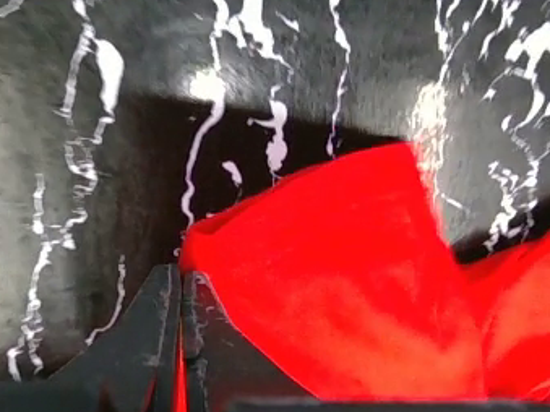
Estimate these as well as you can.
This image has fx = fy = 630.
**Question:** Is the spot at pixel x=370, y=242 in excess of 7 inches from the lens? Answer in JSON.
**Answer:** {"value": true}

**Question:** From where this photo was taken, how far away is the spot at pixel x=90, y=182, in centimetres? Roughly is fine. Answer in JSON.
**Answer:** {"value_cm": 25}

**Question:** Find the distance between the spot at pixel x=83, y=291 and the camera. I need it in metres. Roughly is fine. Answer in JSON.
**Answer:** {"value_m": 0.26}

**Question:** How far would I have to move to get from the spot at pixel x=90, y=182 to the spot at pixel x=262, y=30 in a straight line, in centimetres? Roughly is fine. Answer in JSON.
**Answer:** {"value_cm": 9}

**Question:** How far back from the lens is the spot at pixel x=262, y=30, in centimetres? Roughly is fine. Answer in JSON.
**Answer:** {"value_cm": 25}

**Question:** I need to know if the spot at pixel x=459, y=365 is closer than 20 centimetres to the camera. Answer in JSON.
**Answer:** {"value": false}

